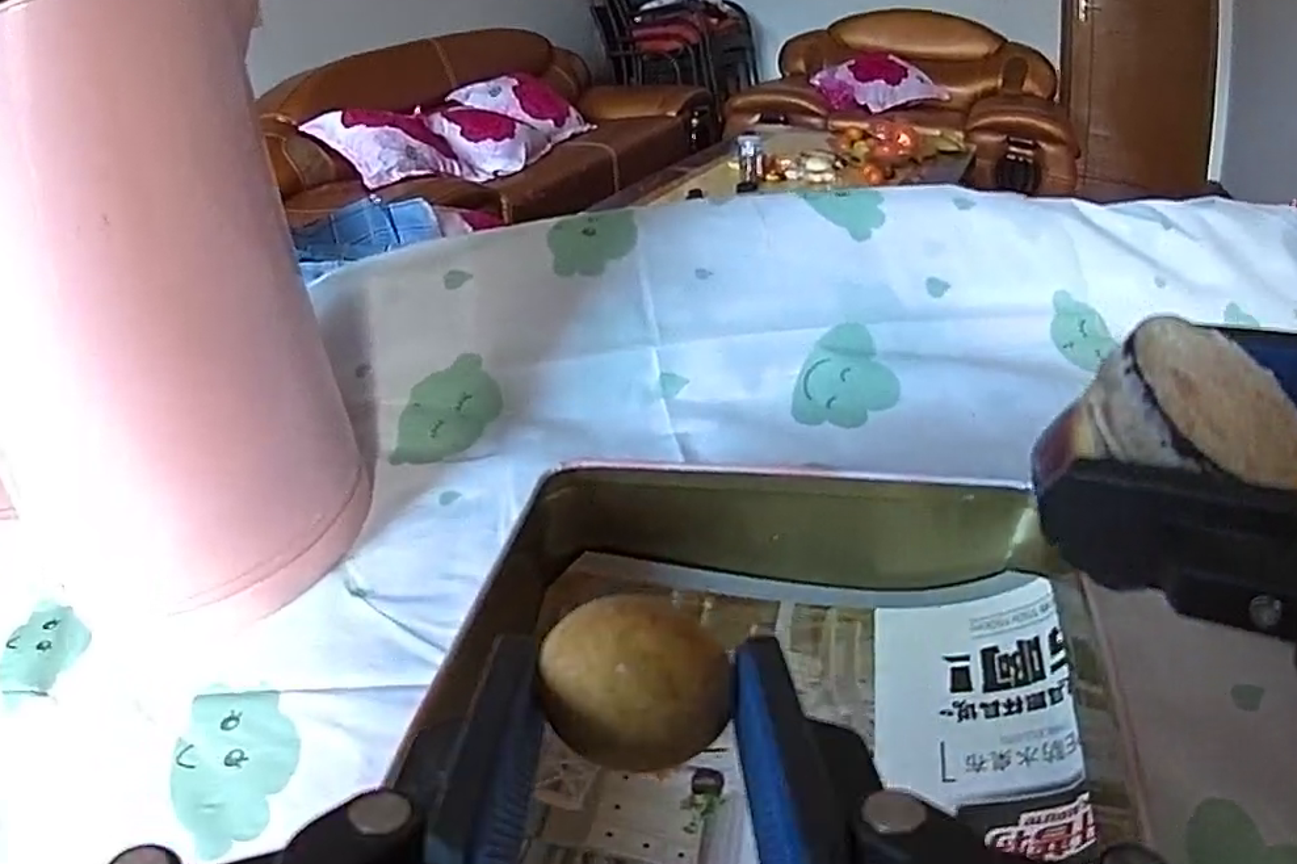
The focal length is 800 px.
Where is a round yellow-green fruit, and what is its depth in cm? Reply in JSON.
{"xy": [633, 676], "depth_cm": 10.5}
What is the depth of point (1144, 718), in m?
0.18
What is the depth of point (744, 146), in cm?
184.2
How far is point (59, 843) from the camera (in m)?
0.17
